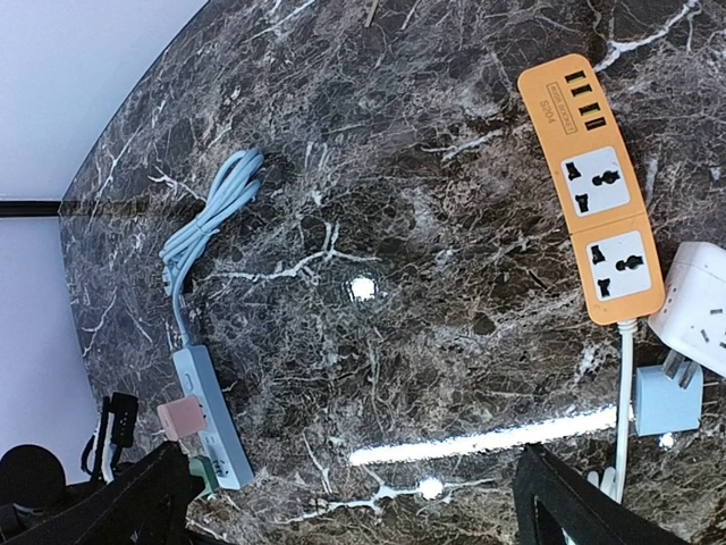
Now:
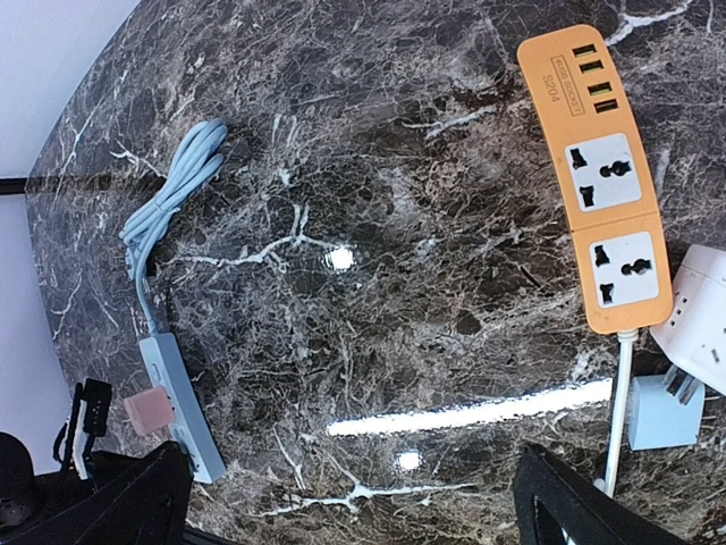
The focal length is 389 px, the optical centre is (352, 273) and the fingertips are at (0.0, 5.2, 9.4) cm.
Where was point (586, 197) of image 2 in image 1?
[581, 203]
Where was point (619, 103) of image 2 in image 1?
[607, 121]
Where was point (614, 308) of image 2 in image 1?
[611, 300]
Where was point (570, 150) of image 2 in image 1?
[565, 164]
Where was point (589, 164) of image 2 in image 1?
[583, 175]
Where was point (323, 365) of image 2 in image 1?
[352, 369]
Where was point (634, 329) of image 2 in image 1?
[632, 320]
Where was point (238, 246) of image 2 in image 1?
[273, 262]
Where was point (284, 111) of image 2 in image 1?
[315, 139]
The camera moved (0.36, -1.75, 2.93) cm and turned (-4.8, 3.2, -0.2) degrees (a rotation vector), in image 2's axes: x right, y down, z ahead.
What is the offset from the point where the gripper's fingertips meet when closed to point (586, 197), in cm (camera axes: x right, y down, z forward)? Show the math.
Same point in image 1: (581, 203)
Lens distortion: noticeable, but triangulation still works here
Without the rotation = (581, 203) rotated by (4.8, -3.2, 0.2) degrees = (557, 172)
Parallax in x = 557 - 586 = -29 px
Pixels from centre = 557 - 352 = 205 px
Depth = (focal length · move right - pixels from centre · move ahead) / parallax = (389 · 0.36 - 205 · 2.93) / (-29) = (140.04 - 600.65) / (-29) = -460.61 / (-29) = 15.9 cm
Right of the camera ≈ 11.1 cm
Down from the camera ≈ -3.6 cm
From the fingertips = (right, down, depth) - fingertips = (11.1, -3.6, 15.9) - (0.0, 5.2, 9.4) = (11.1, -8.8, 6.5) cm
Would closing now pinch that exact spot? no
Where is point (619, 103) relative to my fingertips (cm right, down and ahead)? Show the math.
Same point in image 1: (607, 121)
Lens distortion: too large to triangulate
Depth by eye ≈ 14.8 cm
Right of the camera ≈ 13.2 cm
Down from the camera ≈ -8.4 cm
From the fingertips = (right, down, depth) - fingertips = (13.2, -8.4, 14.8) - (0.0, 5.2, 9.4) = (13.2, -13.6, 5.4) cm
Would closing now pinch that exact spot? no
